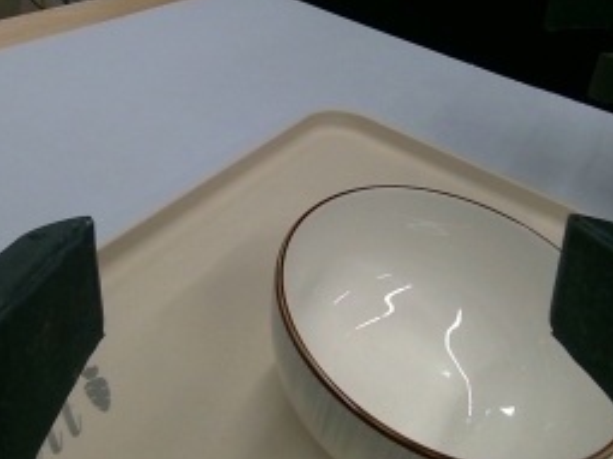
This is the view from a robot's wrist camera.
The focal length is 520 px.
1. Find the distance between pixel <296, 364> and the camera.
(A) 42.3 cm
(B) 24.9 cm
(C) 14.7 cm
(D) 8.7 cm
C
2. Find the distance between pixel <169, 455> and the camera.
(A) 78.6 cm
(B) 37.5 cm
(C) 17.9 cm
C
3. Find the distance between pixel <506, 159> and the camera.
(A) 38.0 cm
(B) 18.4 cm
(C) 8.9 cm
A
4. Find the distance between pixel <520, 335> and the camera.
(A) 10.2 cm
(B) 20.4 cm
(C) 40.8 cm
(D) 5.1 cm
B
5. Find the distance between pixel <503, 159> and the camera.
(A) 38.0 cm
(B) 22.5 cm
A
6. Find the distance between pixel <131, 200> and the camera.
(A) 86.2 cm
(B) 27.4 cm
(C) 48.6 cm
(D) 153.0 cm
B
